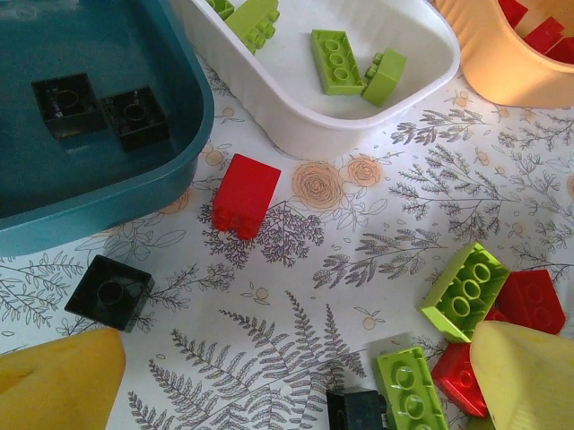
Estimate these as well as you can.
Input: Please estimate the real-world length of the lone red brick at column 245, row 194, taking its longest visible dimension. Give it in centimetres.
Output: 5 cm
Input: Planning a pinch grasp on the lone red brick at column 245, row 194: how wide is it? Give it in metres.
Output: 0.03 m
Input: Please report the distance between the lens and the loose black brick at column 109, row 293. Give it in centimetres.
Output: 18 cm
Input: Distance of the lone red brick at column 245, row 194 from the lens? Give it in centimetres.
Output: 21 cm
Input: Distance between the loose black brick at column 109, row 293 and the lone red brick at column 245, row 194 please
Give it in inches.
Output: 4 in
